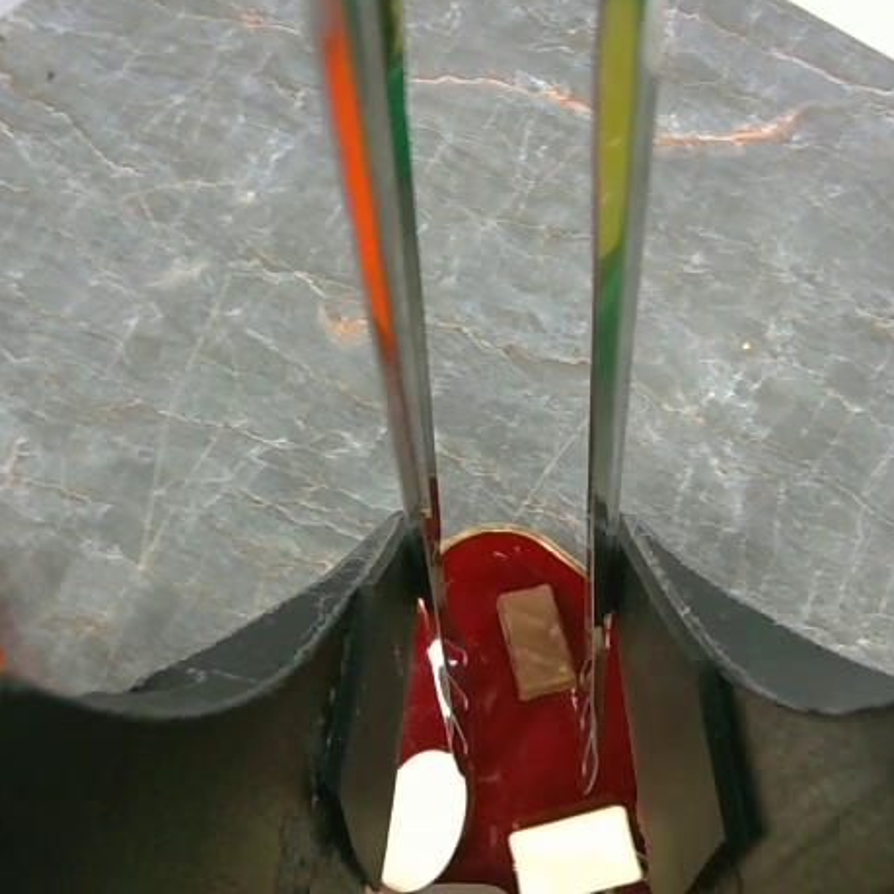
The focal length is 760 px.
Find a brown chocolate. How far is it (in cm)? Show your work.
Pixel: (538, 641)
Opposite edges: (524, 590), (549, 692)
Size in the image = √((549 - 524)² + (692 - 590)²) = 105 px
True size ≈ 3.4 cm
Depth = focal length · true size / size in the image = 760 · 3.4 / 105 = 24.6 cm
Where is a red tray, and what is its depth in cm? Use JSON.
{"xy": [489, 567], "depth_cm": 26.6}
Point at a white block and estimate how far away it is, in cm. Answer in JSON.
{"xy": [577, 852], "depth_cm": 22.8}
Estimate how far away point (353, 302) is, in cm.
31.7
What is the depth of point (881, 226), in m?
0.323
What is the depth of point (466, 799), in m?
0.237
